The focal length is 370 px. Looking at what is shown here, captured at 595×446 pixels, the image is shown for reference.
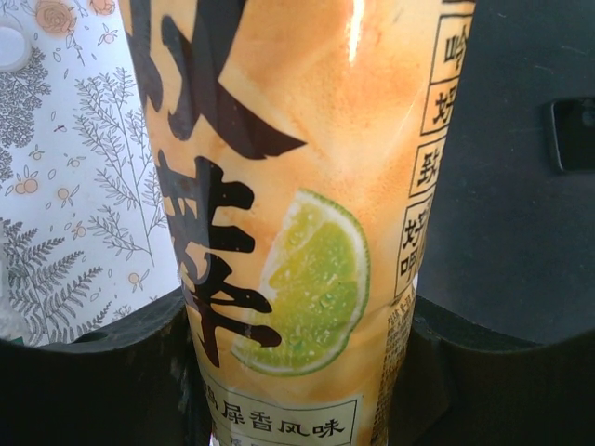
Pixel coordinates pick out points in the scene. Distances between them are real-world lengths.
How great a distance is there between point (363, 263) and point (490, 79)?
0.40 meters

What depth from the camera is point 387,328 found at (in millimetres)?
75

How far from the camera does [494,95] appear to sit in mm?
378

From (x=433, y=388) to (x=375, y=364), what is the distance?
1.2 cm

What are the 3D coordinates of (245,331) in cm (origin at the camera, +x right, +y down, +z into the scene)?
(-1.0, 2.1, 7.2)

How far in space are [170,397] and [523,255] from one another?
398 mm

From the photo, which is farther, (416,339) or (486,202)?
(486,202)

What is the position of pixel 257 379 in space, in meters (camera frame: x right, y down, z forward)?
(-0.008, 0.033, 0.076)

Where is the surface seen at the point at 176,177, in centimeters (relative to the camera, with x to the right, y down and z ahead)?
(-2.1, -0.8, 6.6)

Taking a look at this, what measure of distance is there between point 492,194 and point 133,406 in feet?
1.28

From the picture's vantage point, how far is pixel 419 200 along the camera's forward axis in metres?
0.06

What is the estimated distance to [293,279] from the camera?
64mm

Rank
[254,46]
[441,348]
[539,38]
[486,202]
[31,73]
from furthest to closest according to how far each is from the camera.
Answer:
[539,38] → [486,202] → [31,73] → [441,348] → [254,46]

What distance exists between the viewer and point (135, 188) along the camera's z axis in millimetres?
304

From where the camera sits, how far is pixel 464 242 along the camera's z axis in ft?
1.19

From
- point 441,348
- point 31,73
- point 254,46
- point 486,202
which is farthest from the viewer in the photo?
point 486,202

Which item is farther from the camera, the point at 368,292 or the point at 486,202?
the point at 486,202

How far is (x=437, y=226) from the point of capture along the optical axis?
35.8 centimetres

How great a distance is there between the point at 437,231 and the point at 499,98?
0.16 meters

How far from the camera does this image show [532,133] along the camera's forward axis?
0.39 metres

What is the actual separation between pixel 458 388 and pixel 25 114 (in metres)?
0.35

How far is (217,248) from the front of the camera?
0.217 feet
